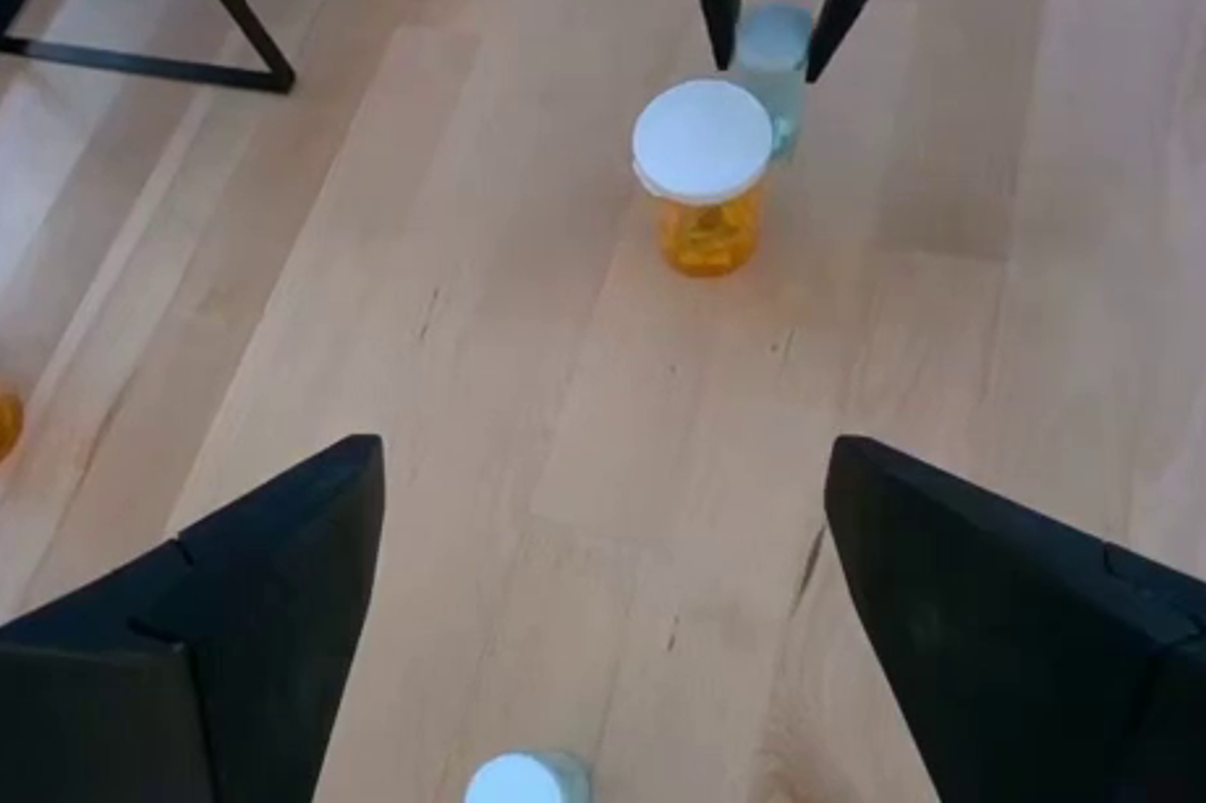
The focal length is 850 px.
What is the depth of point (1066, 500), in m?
0.273
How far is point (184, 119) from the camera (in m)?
0.424
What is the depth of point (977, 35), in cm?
34.7
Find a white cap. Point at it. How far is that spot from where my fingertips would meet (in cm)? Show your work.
Where the fingertips would meet: at (604, 487), depth ≈ 11.0 cm
White cap: at (702, 126), depth ≈ 28.0 cm
Forward = object depth - fingertip depth = 28.0 - 11.0 = 17.0 cm
Right of the fingertips ≈ 4.8 cm
Down from the fingertips ≈ -8.9 cm
Distance = sqrt(forward^2 + right^2 + down^2) = sqrt(17.0^2 + 4.8^2 + (-8.9)^2) = 19.8 cm
